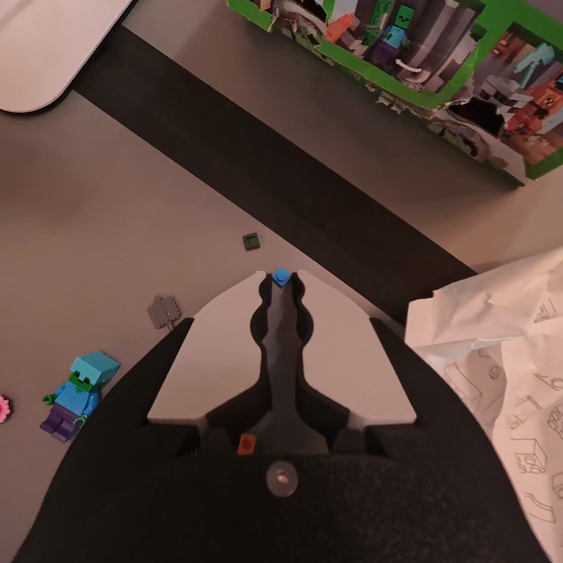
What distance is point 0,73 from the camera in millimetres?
157

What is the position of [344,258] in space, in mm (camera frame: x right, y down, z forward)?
(35, -12, 148)

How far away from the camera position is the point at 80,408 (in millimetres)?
131

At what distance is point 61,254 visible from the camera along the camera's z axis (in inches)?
5.93

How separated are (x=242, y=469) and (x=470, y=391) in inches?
5.37

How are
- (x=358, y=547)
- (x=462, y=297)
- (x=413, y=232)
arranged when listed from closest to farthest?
(x=358, y=547) < (x=462, y=297) < (x=413, y=232)

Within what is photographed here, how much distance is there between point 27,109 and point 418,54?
208 millimetres

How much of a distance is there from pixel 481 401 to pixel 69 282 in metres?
0.230

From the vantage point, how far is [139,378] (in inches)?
2.82

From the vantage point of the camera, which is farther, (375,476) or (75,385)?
(75,385)

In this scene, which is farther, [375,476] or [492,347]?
[492,347]

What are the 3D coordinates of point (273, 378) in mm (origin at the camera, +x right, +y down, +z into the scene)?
(-4, 54, 142)

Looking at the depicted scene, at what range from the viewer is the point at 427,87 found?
0.120 m

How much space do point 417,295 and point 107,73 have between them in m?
0.220

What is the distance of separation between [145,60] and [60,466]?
0.202 metres

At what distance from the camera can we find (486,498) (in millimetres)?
48

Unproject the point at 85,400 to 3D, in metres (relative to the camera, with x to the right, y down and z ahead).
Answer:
(-0.099, 0.061, 0.132)

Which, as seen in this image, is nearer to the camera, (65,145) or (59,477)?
(59,477)

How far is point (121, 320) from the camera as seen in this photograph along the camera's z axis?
0.146m

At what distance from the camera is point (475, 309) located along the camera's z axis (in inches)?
4.35

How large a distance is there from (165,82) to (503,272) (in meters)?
0.204

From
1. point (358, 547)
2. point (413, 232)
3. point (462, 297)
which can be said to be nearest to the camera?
point (358, 547)

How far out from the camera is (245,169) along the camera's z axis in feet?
0.506
